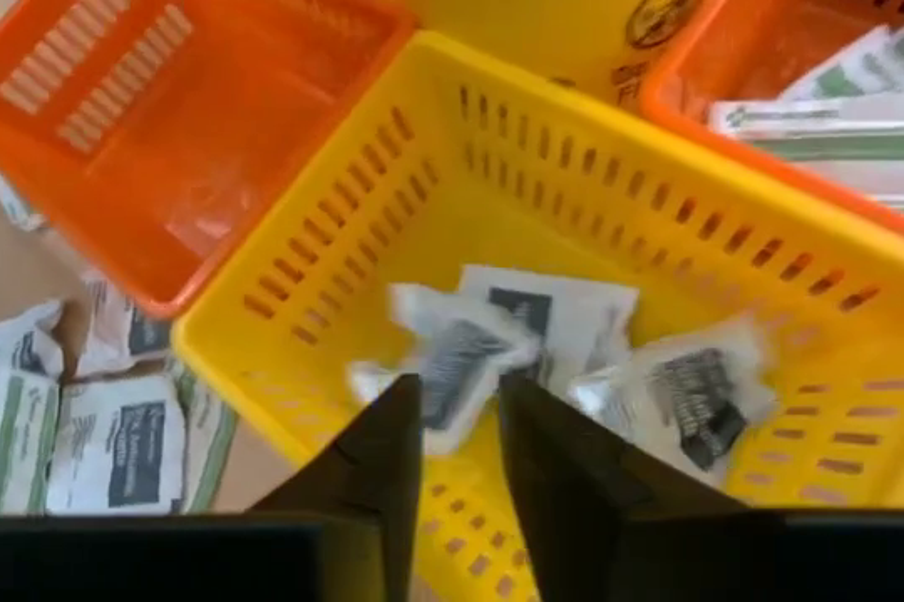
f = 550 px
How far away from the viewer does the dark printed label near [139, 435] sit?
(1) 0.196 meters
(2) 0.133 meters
(1)
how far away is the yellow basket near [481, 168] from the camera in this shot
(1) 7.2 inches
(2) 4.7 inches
(1)
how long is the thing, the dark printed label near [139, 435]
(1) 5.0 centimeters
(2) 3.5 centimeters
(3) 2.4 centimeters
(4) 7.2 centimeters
(2)
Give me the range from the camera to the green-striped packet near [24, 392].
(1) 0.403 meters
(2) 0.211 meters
(2)
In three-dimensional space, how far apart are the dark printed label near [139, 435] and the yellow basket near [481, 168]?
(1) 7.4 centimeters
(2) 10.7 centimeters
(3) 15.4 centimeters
(3)
